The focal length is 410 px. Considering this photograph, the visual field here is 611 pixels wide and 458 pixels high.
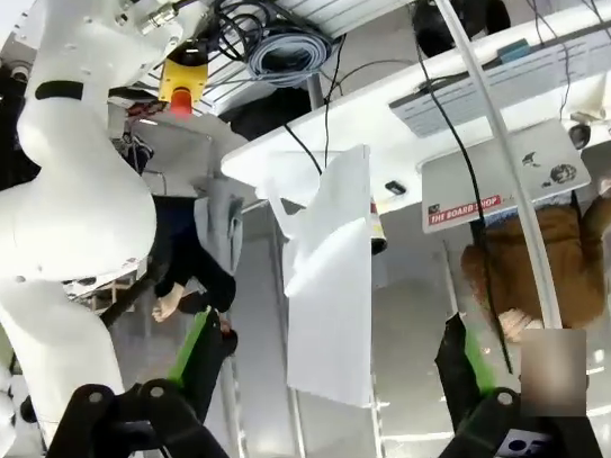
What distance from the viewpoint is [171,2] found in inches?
16.70

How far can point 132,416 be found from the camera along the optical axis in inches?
3.66

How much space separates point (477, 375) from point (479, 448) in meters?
0.033

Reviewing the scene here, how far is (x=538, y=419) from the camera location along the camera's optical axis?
90mm

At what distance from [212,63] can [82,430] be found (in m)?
0.577

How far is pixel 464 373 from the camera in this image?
0.118 m

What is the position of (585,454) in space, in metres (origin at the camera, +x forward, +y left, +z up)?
(0.073, -0.070, -0.055)

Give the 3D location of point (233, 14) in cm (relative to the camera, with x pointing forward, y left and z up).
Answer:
(47.9, 9.3, 28.2)

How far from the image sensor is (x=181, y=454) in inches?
3.14

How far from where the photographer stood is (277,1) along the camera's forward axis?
0.466 m

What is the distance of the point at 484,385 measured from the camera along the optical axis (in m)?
0.106

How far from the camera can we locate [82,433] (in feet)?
0.267

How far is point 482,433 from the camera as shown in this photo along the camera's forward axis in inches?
3.38

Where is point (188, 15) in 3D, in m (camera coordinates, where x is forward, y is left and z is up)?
(0.459, 0.148, 0.274)
